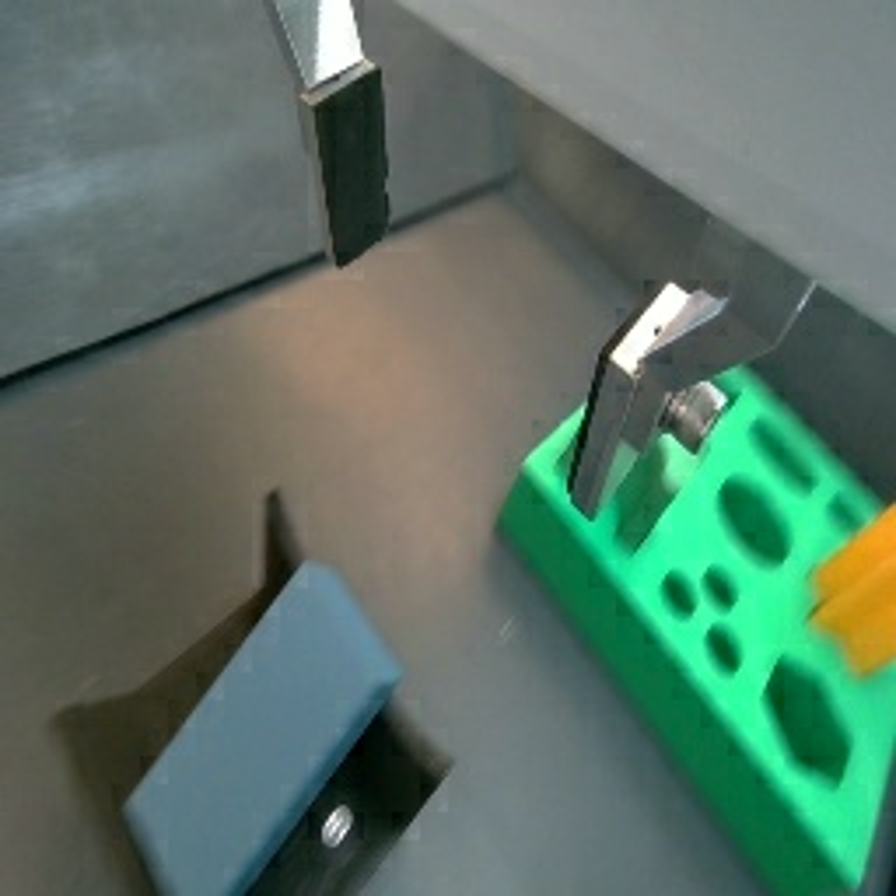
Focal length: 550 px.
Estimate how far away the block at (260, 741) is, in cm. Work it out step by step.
Real size ≈ 5.3 cm
Opposite edges: (205, 700), (320, 785)
Apparent size = sqrt((320 - 205)^2 + (785 - 700)^2) = 143 px
Depth = focal length * real size / apparent size = 550 * 5.3 / 143 = 20.4 cm
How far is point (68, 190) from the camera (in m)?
0.331
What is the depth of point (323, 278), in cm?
43.8
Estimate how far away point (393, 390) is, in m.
0.402
